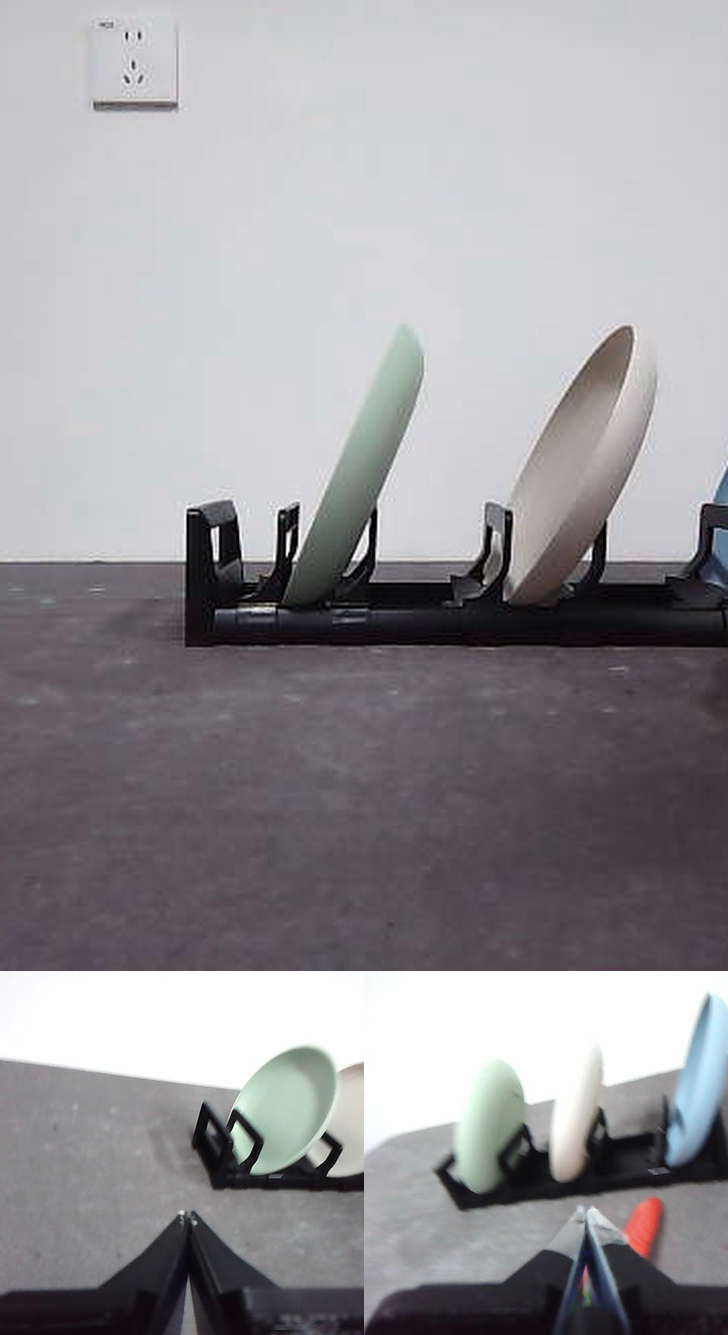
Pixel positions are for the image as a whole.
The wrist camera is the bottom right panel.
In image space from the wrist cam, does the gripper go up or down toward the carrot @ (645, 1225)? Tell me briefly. In the camera picture, the vertical way to aim at the carrot @ (645, 1225) is down.
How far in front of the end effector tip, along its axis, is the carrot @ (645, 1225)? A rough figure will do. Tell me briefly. The carrot @ (645, 1225) lies ahead of the gripper tips, along the gripper axis, by 184 millimetres.
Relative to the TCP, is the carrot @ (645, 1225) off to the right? yes
